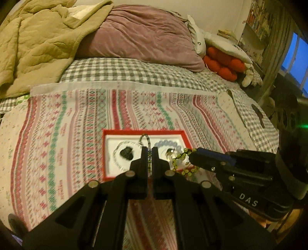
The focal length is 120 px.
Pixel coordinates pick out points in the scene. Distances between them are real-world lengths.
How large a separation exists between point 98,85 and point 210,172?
0.401 m

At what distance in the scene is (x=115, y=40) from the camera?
1.510 ft

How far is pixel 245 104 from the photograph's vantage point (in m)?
0.533

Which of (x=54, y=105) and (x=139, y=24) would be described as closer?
(x=54, y=105)

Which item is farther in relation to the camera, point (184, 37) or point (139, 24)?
point (184, 37)

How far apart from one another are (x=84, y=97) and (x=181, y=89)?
35.5 cm

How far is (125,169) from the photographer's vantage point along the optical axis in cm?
19.1

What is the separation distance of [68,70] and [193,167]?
487mm

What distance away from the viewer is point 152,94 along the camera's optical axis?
0.384 metres

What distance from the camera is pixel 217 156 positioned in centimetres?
12.1

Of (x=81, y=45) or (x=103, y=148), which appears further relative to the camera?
(x=81, y=45)

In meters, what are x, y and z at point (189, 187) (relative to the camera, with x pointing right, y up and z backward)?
(0.027, -0.044, -0.067)

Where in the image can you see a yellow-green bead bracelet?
(180, 157)

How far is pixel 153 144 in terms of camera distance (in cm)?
24.1

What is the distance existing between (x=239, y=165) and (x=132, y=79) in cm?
38.5

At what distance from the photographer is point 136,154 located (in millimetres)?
218

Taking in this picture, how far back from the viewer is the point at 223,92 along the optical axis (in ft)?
1.813

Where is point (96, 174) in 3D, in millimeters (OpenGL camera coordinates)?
(-100, -102, -195)
